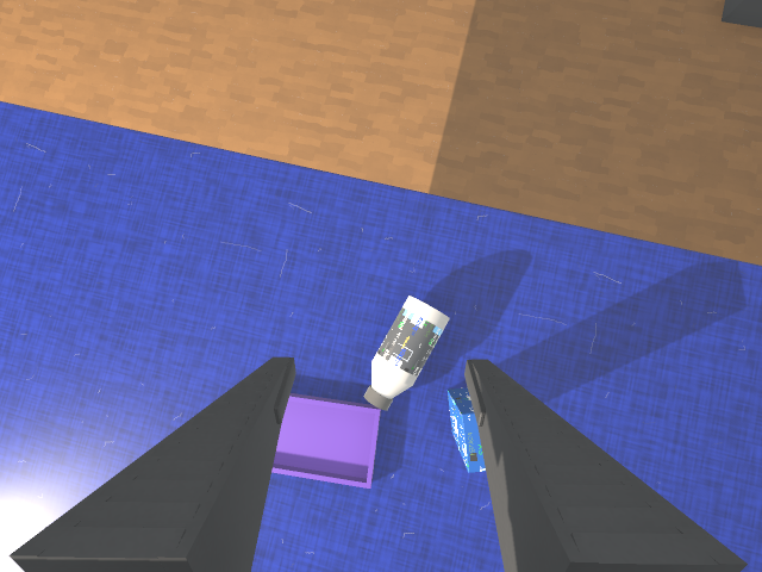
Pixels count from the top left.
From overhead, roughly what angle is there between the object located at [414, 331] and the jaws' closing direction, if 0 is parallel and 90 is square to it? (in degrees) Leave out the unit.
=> 61
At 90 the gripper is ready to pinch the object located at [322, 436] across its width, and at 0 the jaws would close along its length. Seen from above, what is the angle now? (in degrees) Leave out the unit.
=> 7
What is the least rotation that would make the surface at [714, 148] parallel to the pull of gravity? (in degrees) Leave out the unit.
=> 90
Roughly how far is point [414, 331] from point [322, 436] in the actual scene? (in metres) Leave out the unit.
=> 0.17
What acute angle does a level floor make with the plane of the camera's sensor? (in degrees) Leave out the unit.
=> 7
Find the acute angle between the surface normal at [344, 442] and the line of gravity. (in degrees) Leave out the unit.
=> 0
